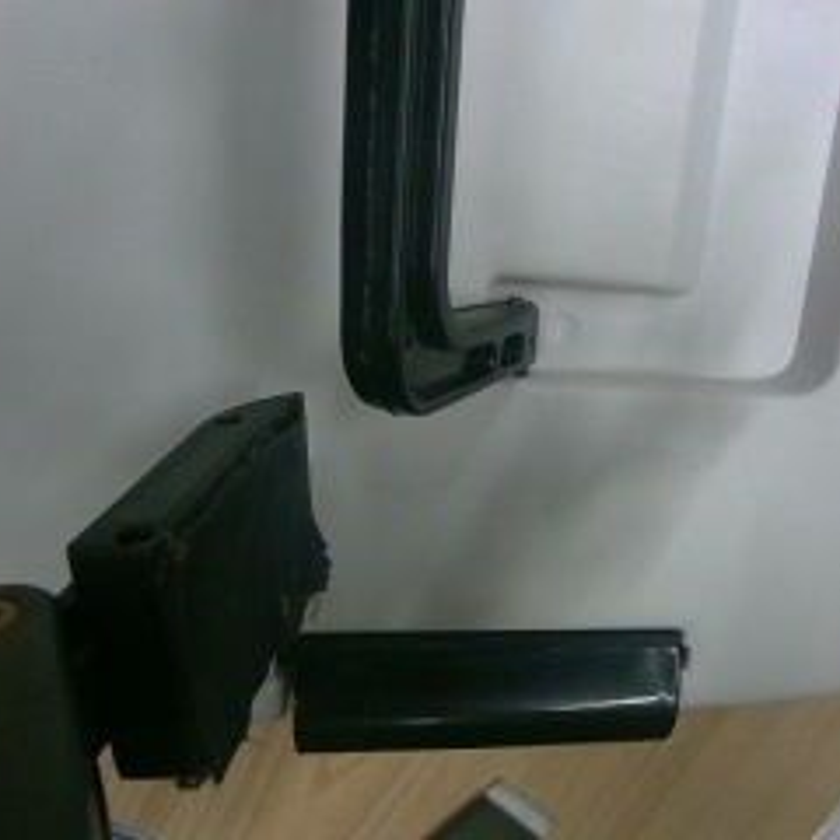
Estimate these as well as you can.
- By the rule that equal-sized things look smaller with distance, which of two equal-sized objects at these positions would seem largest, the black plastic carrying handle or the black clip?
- the black plastic carrying handle
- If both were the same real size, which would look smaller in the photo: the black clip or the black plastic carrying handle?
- the black clip
